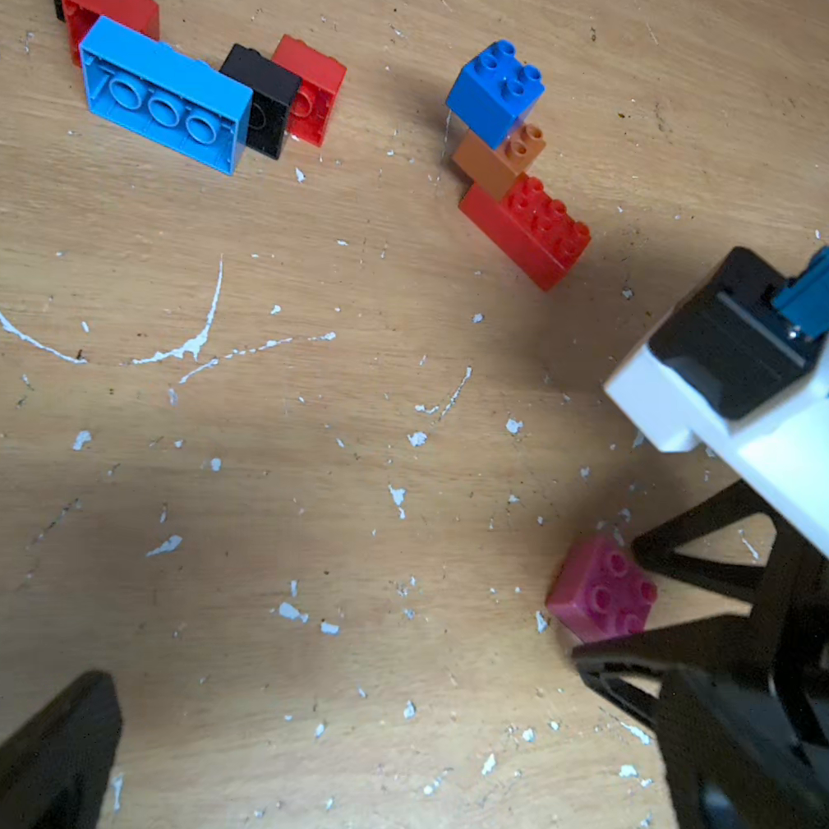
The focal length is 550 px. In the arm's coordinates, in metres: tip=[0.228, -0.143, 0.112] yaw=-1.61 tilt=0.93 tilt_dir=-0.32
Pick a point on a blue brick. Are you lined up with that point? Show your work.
Blue brick: at (155, 91)
Spot straight below the gripper: (260, 669)
Gap right in the image ≈ -0.065 m
Gap up in the image ≈ 0.204 m
Image right, in the arm's axes = (cos(yaw), sin(yaw)) = (cos(-1.61), sin(-1.61)) = (-0.039, -0.999)
Image up, in the arm's axes = (-sin(yaw), cos(yaw)) = (0.999, -0.039)
Move = gap right × image right + gap up × image up = -0.065 × (-0.039, -0.999) + 0.204 × (0.999, -0.039) = (0.206, 0.057) m
Goal = tip + move = (0.228, -0.143) + (0.206, 0.057) = (0.434, -0.086) m
Distance to move = √(0.206² + 0.057²) = 0.214 m
Lined up (within 0.02 m)? 0.214 ≥ 0.02, so no
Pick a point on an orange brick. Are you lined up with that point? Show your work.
Orange brick: at (495, 166)
Spot straight below the gripper: (260, 669)
Gap right in the image ≈ 0.088 m
Gap up in the image ≈ 0.203 m
Image right, in the arm's axes = (cos(yaw), sin(yaw)) = (cos(-1.61), sin(-1.61)) = (-0.039, -0.999)
Image up, in the arm's axes = (-sin(yaw), cos(yaw)) = (0.999, -0.039)
Move = gap right × image right + gap up × image up = 0.088 × (-0.039, -0.999) + 0.203 × (0.999, -0.039) = (0.199, -0.096) m
Goal = tip + move = (0.228, -0.143) + (0.199, -0.096) = (0.427, -0.239) m
Distance to move = √(0.199² + (-0.096)²) = 0.221 m
Lined up (within 0.02 m)? 0.221 ≥ 0.02, so no
